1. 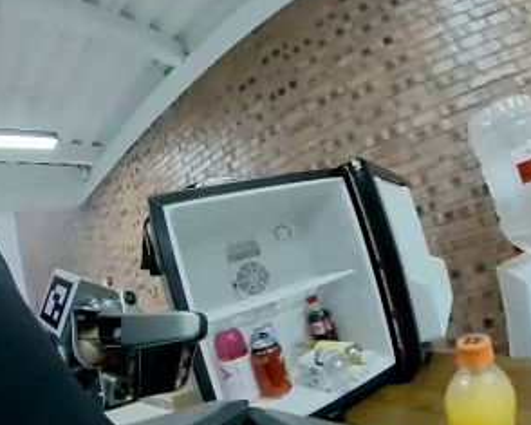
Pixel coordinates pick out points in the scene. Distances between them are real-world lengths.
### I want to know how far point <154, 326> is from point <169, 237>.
~22.8 cm.

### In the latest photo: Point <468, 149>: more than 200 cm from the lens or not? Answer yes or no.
No.

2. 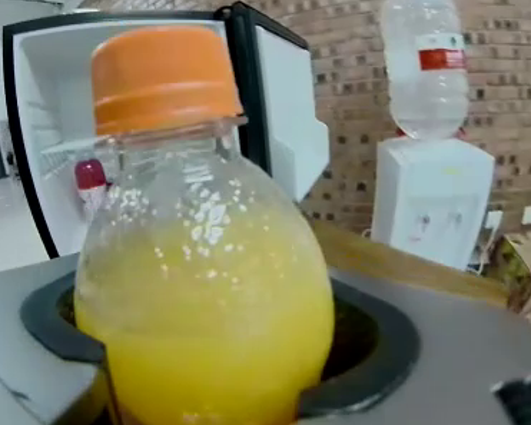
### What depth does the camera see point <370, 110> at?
~91.4 cm.

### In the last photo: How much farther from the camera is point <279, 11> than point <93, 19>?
~60.4 cm.

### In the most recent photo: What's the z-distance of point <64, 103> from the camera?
~32.9 cm.

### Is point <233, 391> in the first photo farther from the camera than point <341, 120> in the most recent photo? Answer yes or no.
No.

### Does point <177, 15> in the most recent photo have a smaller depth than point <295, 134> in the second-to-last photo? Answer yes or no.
Yes.

